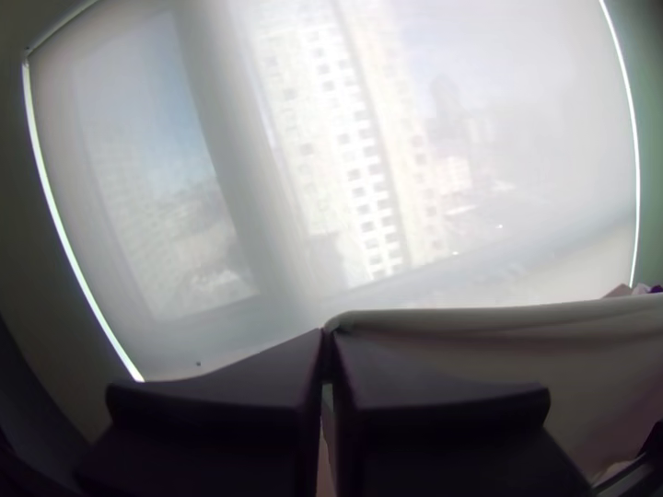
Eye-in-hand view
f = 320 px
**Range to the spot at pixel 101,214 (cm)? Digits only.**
68.1

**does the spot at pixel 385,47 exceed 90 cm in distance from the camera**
no

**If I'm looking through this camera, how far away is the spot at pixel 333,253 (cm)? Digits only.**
74.1

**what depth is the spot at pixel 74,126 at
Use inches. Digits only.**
23.7

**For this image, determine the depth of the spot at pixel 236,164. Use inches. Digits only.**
26.4

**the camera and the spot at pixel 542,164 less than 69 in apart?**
yes

